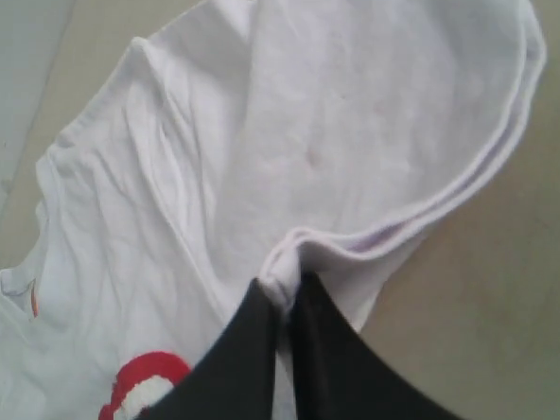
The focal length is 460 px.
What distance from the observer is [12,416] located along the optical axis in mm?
410

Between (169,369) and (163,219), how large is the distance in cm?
6.9

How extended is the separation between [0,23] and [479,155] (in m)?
0.358

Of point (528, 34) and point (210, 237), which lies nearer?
point (528, 34)

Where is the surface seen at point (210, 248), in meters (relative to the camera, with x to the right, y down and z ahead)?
(-0.030, 0.016, 0.200)

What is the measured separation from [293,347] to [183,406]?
0.046 m

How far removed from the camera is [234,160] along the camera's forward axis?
7.37 inches

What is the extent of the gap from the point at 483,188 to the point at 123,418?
0.202 metres

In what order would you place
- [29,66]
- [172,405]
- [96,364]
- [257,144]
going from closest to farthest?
[172,405], [257,144], [96,364], [29,66]

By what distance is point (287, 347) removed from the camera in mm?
117

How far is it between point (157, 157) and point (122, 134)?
0.044 metres

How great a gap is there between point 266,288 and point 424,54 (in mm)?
84

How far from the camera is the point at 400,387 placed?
0.235 feet

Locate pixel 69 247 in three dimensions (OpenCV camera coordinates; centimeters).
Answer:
(-14.1, 2.5, 31.7)

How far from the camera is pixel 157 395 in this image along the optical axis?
22.0 cm

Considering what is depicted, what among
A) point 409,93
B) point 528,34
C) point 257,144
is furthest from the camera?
point 257,144

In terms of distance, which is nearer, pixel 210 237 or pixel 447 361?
pixel 447 361

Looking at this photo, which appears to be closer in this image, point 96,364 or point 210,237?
point 210,237

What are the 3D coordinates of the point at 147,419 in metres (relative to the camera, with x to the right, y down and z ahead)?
(-0.018, 0.028, 0.064)

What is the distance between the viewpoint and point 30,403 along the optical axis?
37.9 cm

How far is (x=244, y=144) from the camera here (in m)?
0.179

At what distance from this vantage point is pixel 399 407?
0.066m

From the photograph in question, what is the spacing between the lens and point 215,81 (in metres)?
0.208
